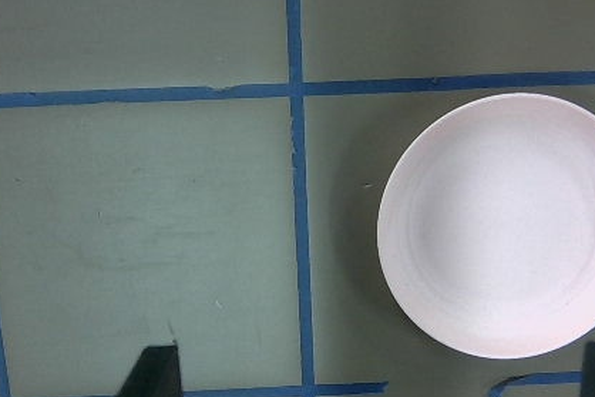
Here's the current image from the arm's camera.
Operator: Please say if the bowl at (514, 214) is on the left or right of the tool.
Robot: right
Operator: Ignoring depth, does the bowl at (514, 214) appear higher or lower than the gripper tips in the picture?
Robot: higher
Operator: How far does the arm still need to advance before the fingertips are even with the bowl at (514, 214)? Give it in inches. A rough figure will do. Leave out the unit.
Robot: 13
